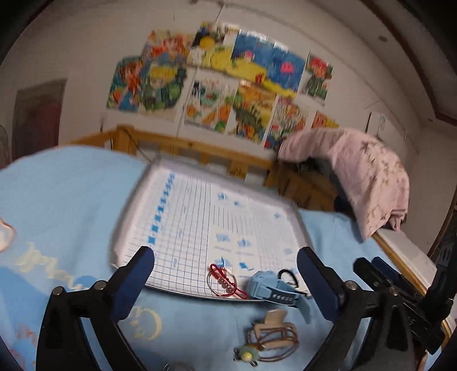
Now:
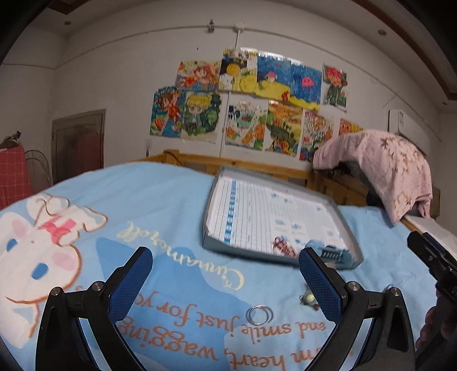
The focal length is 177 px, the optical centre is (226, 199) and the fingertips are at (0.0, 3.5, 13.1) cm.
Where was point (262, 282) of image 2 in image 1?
[187, 328]
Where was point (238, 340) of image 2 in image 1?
out of view
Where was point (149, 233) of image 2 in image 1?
[48, 259]
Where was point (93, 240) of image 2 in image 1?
out of view
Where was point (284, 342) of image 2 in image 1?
out of view
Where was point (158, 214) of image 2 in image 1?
[61, 228]
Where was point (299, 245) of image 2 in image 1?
[244, 272]
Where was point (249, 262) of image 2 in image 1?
[172, 299]
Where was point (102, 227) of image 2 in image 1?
[9, 246]
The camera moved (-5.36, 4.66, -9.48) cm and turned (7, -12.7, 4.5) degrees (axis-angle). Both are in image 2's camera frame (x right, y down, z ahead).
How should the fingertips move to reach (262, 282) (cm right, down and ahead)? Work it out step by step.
Same point in image 1: (187, 328)
Lens distortion: too large to triangulate
Depth ≈ 23.9 cm
Right of the camera ≈ 5.5 cm
Down from the camera ≈ 12.4 cm
Offset = (right, down, depth) − fingertips = (5.5, 12.4, 23.9) − (0.0, 3.5, 13.1) = (5.5, 8.9, 10.8) cm
Between the fingers? no
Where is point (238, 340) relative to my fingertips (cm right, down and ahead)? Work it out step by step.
Same point in image 1: out of view, so can't triangulate
Depth ≈ 14.4 cm
Right of the camera ≈ 1.3 cm
Down from the camera ≈ 15.1 cm
Offset = (right, down, depth) − fingertips = (1.3, 15.1, 14.4) − (0.0, 3.5, 13.1) = (1.3, 11.6, 1.3) cm
Between the fingers? no
